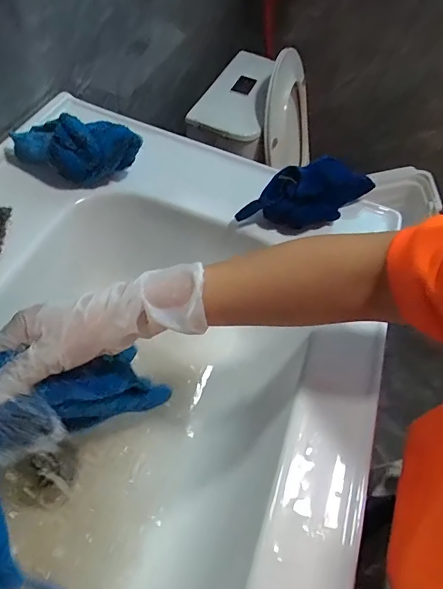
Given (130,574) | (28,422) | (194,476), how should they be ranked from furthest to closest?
(194,476) > (130,574) > (28,422)

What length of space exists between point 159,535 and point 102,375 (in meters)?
0.178

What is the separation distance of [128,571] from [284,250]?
329 millimetres

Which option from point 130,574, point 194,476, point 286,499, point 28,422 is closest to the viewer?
point 28,422

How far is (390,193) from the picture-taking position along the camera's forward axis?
3.779 feet

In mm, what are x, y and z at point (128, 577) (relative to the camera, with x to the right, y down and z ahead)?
(-85, 259, 394)

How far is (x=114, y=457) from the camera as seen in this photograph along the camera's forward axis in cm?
45.5

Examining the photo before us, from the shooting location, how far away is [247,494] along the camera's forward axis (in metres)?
0.427

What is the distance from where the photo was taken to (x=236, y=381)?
0.481 meters

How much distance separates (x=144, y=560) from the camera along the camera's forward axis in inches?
15.83

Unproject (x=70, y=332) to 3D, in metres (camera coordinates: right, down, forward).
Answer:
(-0.109, 0.027, 0.303)

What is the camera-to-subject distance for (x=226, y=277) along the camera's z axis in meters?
0.325

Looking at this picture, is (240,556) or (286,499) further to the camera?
(240,556)

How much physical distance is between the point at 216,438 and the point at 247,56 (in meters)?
0.938

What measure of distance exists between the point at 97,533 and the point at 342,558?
0.777 ft

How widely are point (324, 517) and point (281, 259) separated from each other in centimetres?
20.4

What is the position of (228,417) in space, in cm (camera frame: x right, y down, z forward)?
(0.8, 13.7, 47.0)

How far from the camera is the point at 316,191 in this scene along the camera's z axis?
1.560 ft

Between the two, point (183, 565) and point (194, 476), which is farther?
point (194, 476)

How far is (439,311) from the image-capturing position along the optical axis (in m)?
0.274

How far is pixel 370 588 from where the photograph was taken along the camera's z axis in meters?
0.430

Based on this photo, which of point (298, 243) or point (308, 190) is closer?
point (298, 243)

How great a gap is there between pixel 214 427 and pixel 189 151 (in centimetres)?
34.9
